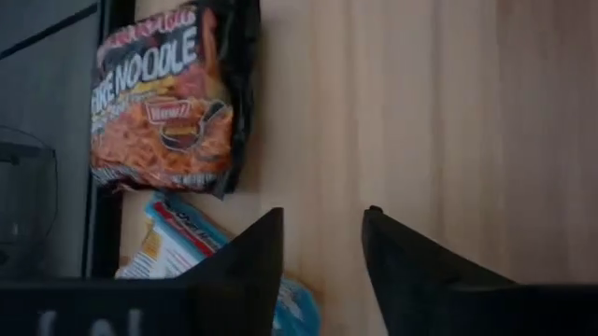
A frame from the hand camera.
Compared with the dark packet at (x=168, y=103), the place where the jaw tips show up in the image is lower.
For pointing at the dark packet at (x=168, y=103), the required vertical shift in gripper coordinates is up.
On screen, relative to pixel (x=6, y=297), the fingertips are higher.
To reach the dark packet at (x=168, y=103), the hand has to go left.
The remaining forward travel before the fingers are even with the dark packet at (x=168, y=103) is 0.068 metres.
